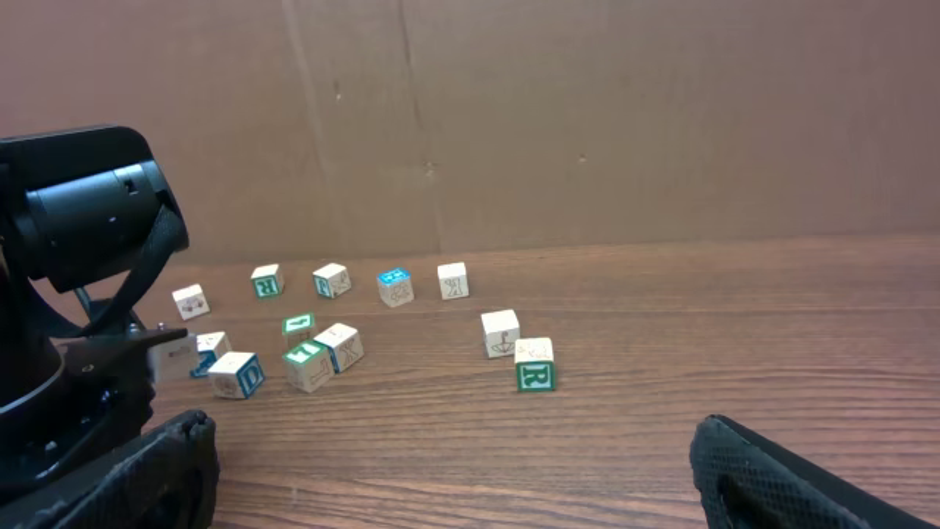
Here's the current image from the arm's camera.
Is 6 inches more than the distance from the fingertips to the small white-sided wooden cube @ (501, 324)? No.
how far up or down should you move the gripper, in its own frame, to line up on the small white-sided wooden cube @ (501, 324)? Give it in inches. down by 6.0
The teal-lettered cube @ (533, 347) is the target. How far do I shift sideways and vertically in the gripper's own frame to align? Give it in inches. right by 2.1 and down by 5.9
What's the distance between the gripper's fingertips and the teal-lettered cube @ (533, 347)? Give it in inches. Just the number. 11.5
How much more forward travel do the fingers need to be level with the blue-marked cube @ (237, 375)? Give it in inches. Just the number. 10.2
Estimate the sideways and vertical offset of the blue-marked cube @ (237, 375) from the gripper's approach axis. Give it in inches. left by 7.8 and down by 7.4
